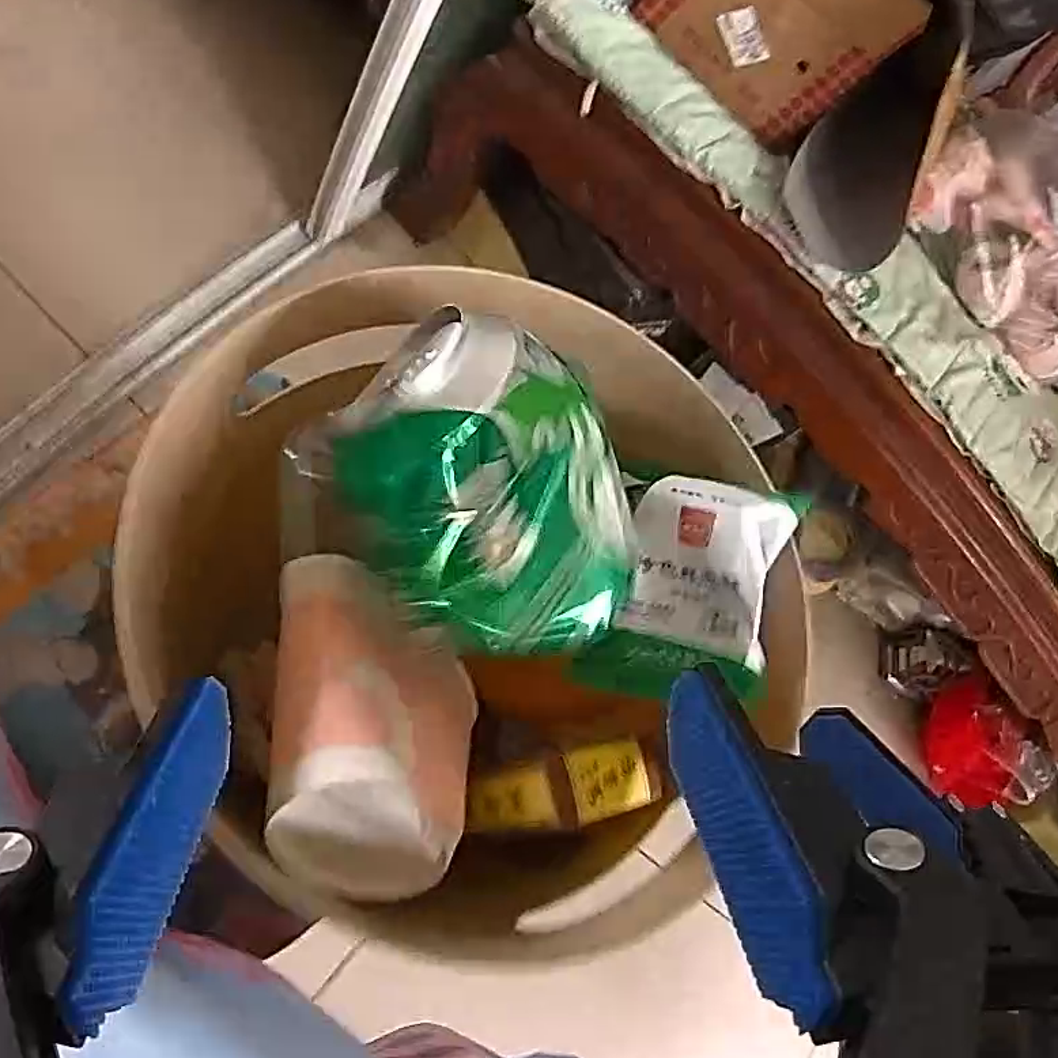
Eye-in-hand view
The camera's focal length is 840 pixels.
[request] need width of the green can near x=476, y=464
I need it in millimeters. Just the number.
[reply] 99
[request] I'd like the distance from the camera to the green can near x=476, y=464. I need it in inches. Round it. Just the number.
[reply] 9
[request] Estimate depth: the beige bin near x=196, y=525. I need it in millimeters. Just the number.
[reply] 230
